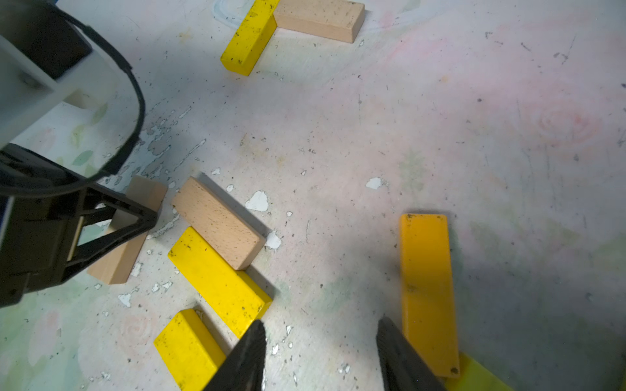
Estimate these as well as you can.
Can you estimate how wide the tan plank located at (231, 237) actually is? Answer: About 3.1 centimeters.
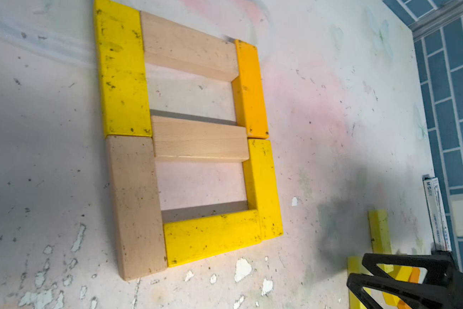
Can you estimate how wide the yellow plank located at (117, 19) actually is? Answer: About 3.1 centimeters.
